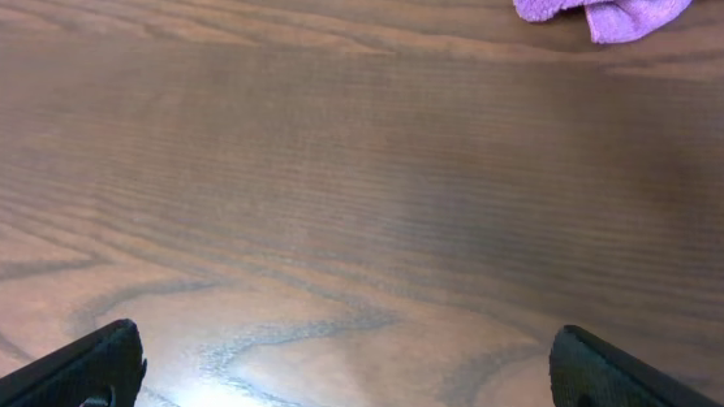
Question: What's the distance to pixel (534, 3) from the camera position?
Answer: 284 mm

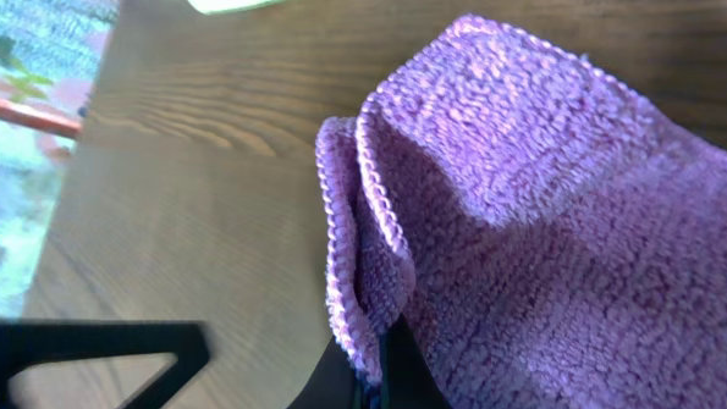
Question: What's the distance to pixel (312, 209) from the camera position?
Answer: 257 mm

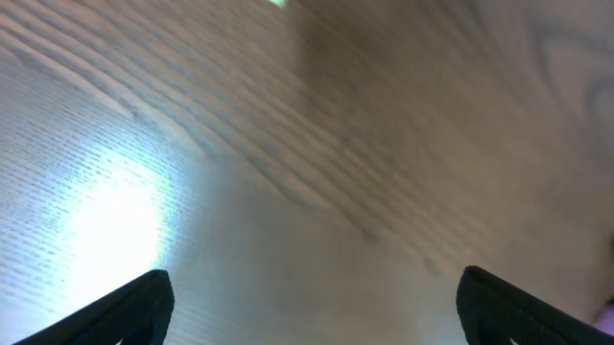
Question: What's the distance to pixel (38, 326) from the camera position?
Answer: 262 mm

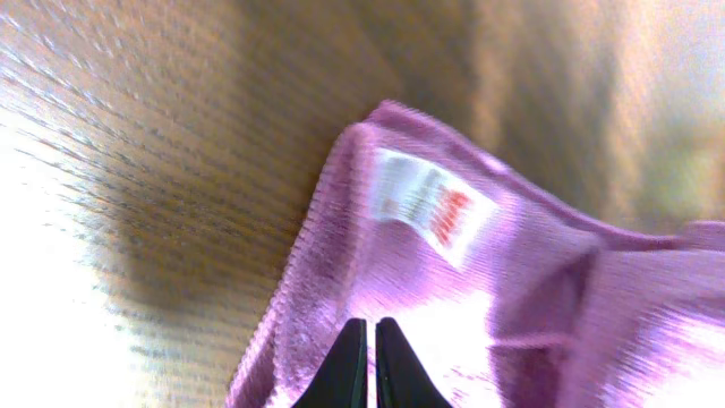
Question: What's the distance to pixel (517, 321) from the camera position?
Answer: 171 mm

